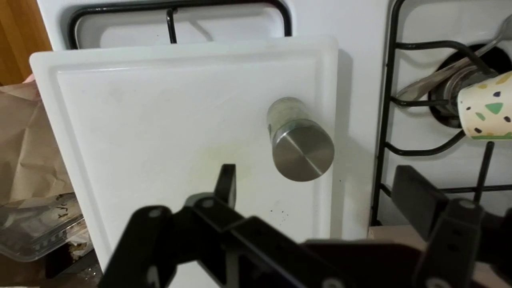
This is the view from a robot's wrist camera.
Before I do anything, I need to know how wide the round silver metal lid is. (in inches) 1.7
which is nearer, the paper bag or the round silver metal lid round silver metal lid
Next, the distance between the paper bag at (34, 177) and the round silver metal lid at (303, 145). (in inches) 18.2
